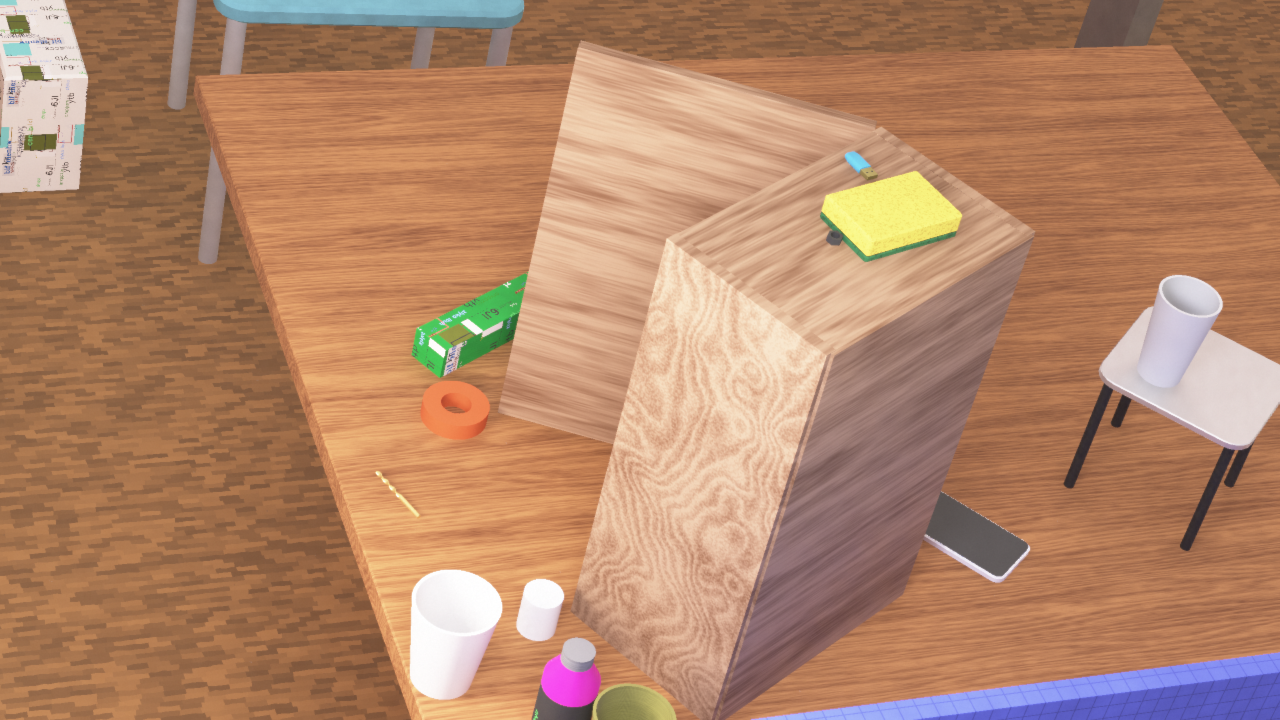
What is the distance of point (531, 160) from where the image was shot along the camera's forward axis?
3227 millimetres

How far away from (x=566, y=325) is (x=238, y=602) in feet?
3.191

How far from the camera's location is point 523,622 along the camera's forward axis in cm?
263.7

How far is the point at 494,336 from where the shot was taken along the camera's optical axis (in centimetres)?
294.0

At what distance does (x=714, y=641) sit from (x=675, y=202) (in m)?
0.430

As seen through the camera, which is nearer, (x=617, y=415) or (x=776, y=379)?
(x=776, y=379)

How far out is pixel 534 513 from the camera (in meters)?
2.778

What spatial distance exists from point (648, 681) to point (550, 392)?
36.0 centimetres

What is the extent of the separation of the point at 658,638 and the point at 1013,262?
486 millimetres

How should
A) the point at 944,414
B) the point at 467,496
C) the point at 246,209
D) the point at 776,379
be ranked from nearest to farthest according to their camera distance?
the point at 776,379, the point at 944,414, the point at 467,496, the point at 246,209

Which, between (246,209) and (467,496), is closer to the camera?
(467,496)

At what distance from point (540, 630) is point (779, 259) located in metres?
0.470

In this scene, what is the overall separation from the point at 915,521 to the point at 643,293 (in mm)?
350

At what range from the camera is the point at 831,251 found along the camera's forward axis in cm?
242.1

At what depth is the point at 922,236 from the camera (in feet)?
8.012

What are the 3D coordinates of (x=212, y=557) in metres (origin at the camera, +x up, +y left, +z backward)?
(-0.259, 0.560, -3.633)

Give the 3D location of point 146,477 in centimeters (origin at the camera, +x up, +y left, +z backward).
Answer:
(-15.8, 66.3, -372.1)

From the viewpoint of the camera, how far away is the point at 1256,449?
308.4 cm

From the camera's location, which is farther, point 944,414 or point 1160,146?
point 1160,146

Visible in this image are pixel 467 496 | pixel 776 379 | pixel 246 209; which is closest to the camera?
pixel 776 379

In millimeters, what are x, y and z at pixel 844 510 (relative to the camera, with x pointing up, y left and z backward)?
(-138, -187, -2536)

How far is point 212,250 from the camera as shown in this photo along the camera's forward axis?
13.343 feet

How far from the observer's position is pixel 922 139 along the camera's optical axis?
3419 mm
